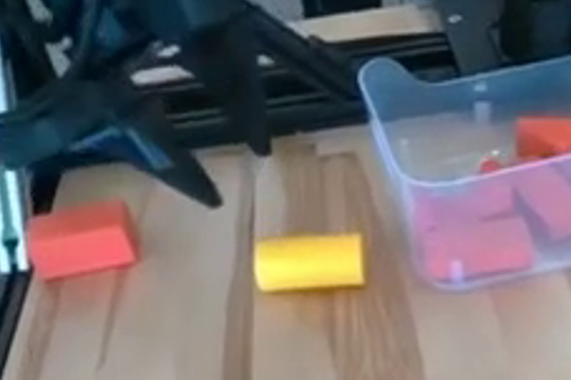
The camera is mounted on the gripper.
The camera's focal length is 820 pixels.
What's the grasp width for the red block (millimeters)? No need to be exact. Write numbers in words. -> forty-two millimetres
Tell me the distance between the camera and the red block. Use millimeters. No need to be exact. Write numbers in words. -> four hundred ninety-three millimetres
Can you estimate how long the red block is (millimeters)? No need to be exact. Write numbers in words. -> sixty-six millimetres
